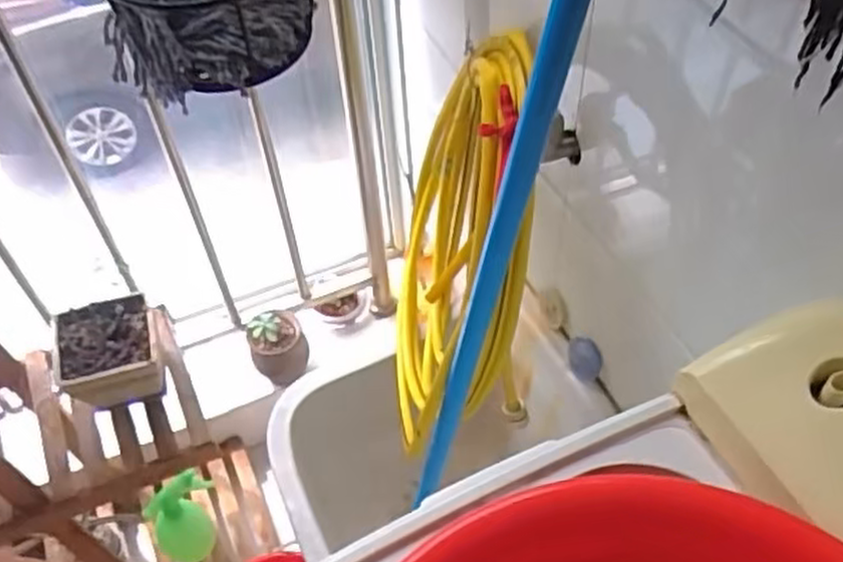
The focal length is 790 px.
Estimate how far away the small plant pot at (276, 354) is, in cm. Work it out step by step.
Opposite edges: (264, 311), (289, 386)
True size ~ 13.4 cm
Apparent size = sqrt((289 - 264)**2 + (386 - 311)**2) = 79 px
Depth = focal length * true size / apparent size = 790 * 13.4 / 79 = 134.0 cm
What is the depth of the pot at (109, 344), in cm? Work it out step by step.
Opposite edges: (54, 366), (157, 343)
True size ~ 13.5 cm
Apparent size = sqrt((157 - 54)**2 + (366 - 343)**2) = 106 px
Depth = focal length * true size / apparent size = 790 * 13.5 / 106 = 100.6 cm
